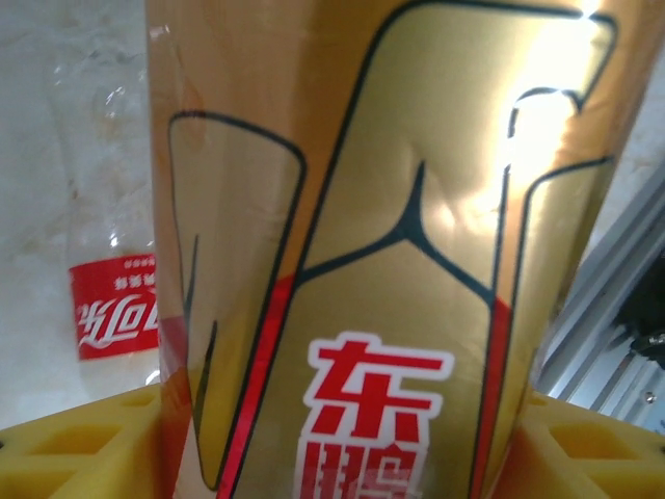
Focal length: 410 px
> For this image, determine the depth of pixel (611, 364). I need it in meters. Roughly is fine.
about 0.34m
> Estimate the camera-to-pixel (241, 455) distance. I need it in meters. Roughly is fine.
about 0.06m
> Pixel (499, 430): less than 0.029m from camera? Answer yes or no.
no
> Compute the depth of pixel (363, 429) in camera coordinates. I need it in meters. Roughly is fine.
about 0.06m
